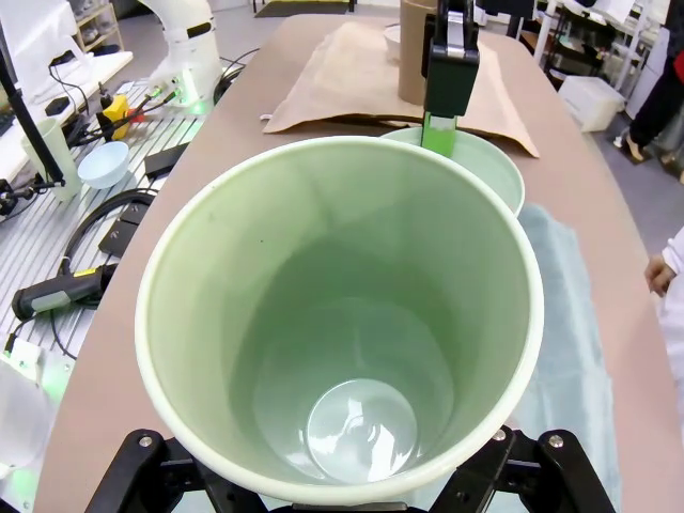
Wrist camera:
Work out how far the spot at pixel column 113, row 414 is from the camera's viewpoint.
26.9 cm

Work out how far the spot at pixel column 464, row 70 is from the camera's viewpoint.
16.7 cm

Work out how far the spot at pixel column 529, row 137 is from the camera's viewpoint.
49.9 cm

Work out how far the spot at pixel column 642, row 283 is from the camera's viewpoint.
35.1 cm

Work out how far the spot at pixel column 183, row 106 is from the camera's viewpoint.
78.5 cm

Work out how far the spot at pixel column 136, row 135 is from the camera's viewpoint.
75.5 cm

